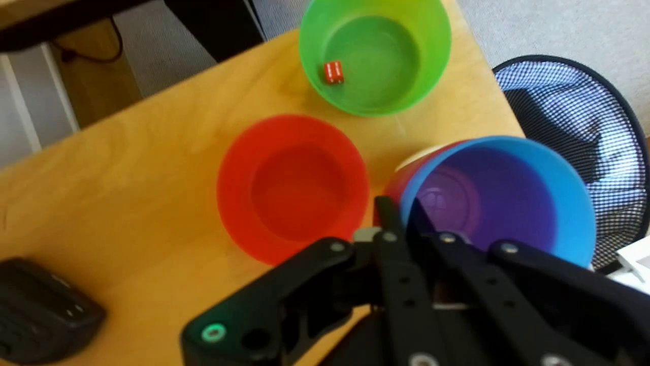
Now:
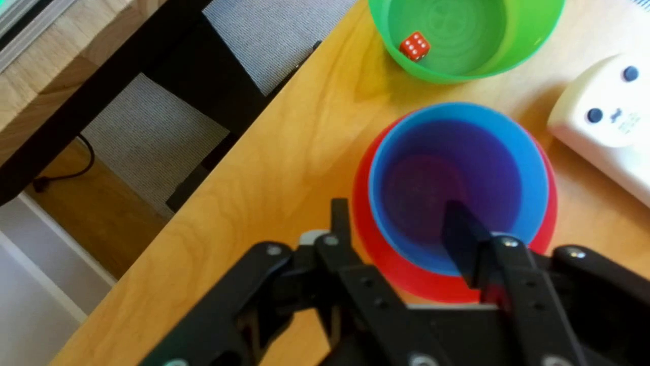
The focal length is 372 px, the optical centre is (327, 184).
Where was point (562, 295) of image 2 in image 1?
on the gripper
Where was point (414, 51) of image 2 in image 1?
[330, 75]
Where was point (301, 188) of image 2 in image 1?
[211, 137]
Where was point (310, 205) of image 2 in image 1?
[211, 152]
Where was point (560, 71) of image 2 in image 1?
[435, 139]
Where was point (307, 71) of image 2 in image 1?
[255, 55]
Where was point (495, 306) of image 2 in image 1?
on the gripper
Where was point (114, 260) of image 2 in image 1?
hidden
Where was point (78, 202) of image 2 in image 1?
[92, 84]
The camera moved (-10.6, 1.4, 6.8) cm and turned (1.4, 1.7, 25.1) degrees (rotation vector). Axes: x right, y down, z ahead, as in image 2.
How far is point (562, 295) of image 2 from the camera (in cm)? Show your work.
Match in image 1: it moves with the camera, so can't triangulate
Depth ≈ 11.4 cm
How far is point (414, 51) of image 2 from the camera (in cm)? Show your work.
Match in image 1: (330, 75)
Lens distortion: small
Corrected for the turn = (330, 75) rotated by (-1.4, -1.7, -25.1) degrees = (275, 96)
Shift in x = 275 - 414 = -139 px
Pixels from centre = 275 - 327 = -52 px
Depth = (focal length × move right - pixels from centre × move ahead) / shift = (372 × (-10.6) - (-52) × 6.8) / (-139) = (-3943.2 - (-353.6)) / (-139) = -3589.6 / (-139) = 25.8 cm
